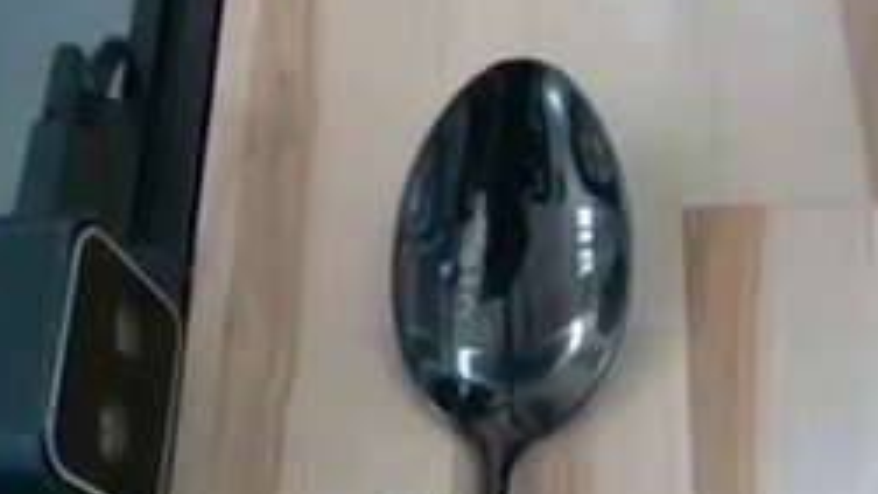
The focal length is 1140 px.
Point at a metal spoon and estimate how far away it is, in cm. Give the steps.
Location: (512, 236)
Edge pixels: (512, 61), (512, 471)
Apparent size = 471 − 61 = 410 px
Physical size ≈ 7.3 cm
Distance = focal length × physical size ÷ apparent size = 1140 × 7.3 ÷ 410 = 20.3 cm
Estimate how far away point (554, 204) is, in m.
0.197
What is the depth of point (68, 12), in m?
1.290
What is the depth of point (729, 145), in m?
0.224
